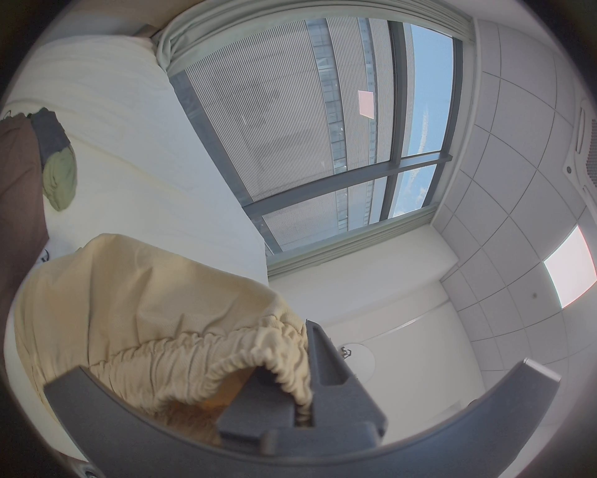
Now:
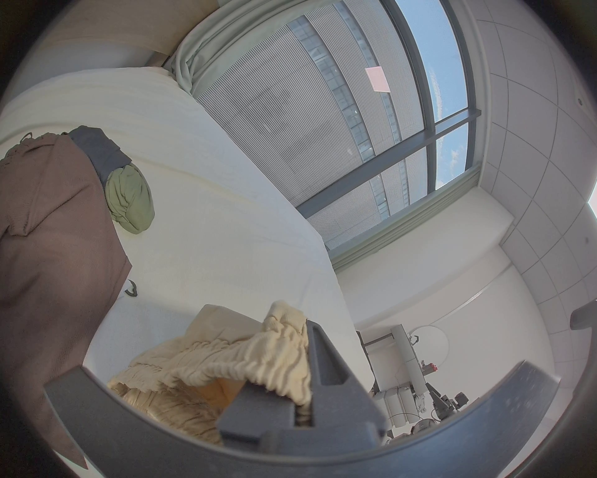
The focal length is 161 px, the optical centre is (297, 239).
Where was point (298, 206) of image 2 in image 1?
[249, 204]
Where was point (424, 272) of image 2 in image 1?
[359, 293]
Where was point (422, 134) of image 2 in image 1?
[386, 165]
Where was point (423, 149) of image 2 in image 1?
[384, 178]
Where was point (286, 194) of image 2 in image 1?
[236, 190]
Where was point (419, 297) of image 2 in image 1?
[351, 315]
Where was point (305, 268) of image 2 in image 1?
[226, 269]
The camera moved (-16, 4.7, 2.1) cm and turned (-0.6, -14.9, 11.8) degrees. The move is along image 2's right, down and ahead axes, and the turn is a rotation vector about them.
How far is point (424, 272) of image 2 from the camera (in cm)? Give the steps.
Match in image 1: (359, 293)
Lens distortion: too large to triangulate
Estimated depth ≈ 163.6 cm
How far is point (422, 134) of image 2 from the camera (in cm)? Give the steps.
Match in image 1: (386, 165)
Lens distortion: too large to triangulate
Estimated depth ≈ 118.3 cm
